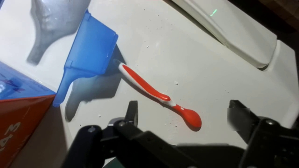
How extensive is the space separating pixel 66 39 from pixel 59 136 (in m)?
0.147

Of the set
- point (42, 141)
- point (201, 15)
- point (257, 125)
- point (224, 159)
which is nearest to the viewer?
point (224, 159)

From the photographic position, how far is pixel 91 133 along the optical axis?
0.103 metres

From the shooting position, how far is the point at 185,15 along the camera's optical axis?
1.051 feet

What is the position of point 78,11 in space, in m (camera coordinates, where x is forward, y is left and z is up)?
(0.263, 0.110, 0.113)

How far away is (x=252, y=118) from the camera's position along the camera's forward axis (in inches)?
4.95

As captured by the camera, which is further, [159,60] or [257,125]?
[159,60]

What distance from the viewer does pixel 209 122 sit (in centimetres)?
28.1

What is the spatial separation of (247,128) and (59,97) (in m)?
0.219

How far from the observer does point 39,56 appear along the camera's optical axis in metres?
0.257

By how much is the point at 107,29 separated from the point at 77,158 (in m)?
0.175

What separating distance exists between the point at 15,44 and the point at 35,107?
0.112 meters

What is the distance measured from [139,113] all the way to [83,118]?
86 millimetres

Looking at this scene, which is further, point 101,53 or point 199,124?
point 199,124

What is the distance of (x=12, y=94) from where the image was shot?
0.164 metres

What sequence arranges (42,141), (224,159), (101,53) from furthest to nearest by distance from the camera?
(42,141) > (101,53) > (224,159)

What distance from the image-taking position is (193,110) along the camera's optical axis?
27.9cm

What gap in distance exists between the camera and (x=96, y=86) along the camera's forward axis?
0.264 metres

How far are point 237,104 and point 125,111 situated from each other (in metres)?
0.170

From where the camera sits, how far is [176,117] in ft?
0.905

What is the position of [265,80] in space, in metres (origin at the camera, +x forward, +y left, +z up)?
(0.297, -0.198, 0.009)

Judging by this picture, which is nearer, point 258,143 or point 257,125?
point 258,143

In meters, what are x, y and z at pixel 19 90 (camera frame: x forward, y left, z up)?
(0.178, 0.136, -0.005)
